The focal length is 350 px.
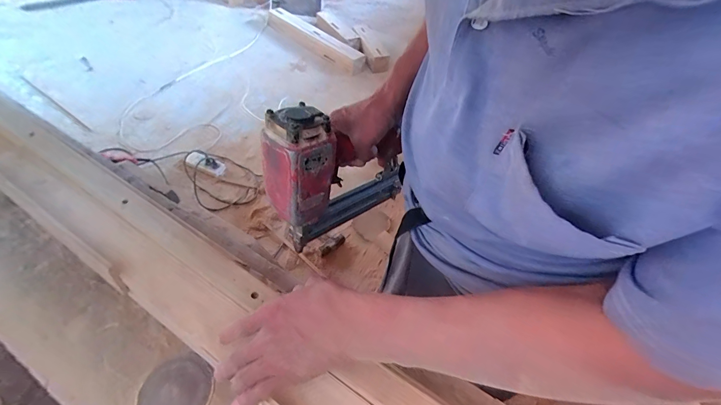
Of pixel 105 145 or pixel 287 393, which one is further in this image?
pixel 105 145

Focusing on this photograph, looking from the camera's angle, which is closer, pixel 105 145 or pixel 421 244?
pixel 421 244

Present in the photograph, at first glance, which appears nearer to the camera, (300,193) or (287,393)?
(287,393)

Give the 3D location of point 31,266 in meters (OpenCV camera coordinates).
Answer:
(-0.522, 0.102, 0.562)

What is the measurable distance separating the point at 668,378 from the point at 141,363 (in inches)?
22.41

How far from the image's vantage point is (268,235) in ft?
4.850

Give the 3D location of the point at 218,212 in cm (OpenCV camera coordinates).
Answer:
(-61.5, 4.1, 152.8)

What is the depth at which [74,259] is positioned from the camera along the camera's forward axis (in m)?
0.577

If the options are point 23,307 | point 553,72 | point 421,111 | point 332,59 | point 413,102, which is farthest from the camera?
point 332,59

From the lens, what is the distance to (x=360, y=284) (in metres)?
1.404

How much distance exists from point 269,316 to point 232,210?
1.258 meters

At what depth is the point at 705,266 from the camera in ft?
0.530

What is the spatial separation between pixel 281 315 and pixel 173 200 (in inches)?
18.58

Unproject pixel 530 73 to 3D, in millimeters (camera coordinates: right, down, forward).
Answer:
(94, -71, 195)

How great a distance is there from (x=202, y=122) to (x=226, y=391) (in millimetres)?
1671

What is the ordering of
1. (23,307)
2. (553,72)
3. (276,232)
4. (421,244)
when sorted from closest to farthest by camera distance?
(553,72) < (421,244) < (23,307) < (276,232)

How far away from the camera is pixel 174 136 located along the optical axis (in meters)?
1.764

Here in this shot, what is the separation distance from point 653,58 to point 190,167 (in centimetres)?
169.8

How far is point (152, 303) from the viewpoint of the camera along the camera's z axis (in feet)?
1.425

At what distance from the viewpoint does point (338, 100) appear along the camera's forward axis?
2.270 meters

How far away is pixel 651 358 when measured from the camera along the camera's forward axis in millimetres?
202

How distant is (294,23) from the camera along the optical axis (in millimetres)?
2630

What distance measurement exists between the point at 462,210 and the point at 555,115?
0.121 metres
